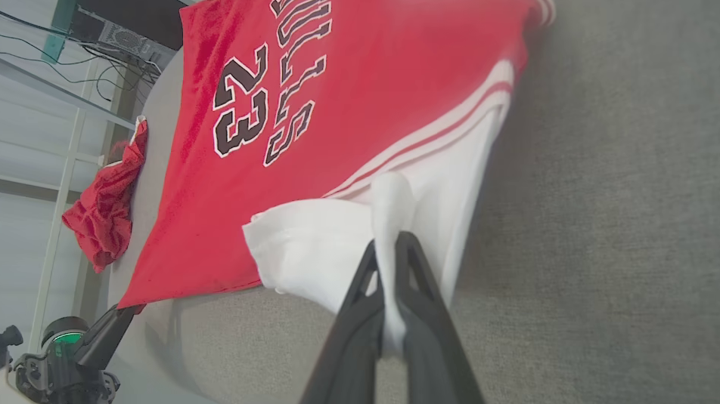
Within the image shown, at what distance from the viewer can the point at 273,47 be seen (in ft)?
0.94

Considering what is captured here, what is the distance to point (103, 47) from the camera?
1178 mm

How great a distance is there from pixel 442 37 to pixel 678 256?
12.9 centimetres

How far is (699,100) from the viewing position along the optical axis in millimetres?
116

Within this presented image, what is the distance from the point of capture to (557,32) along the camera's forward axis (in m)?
0.15

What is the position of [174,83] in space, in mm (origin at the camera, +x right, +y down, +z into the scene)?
(-262, -168, 535)

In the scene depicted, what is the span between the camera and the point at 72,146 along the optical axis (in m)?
1.86

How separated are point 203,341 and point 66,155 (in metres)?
2.04

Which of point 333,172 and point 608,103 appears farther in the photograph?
point 333,172

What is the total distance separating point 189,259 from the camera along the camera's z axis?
1.069ft

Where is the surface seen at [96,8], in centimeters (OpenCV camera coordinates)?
(-78.8, -57.9, 111.5)

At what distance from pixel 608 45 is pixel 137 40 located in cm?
138.9

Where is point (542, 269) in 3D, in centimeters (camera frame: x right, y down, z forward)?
(7.2, 2.7, 14.4)

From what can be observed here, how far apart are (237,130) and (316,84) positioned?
0.10 m

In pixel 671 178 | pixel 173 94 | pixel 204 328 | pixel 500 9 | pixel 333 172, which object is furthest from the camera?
pixel 173 94

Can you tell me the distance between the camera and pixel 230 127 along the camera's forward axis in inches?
12.64

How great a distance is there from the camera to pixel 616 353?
0.13 metres

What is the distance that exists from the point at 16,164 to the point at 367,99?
223.5 centimetres

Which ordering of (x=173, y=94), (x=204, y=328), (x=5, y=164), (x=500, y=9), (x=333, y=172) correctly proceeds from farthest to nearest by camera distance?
(x=5, y=164) → (x=173, y=94) → (x=204, y=328) → (x=333, y=172) → (x=500, y=9)

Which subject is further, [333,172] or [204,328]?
[204,328]

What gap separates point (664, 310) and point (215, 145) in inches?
12.88

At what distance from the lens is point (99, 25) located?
112.3 centimetres

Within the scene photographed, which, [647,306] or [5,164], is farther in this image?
[5,164]
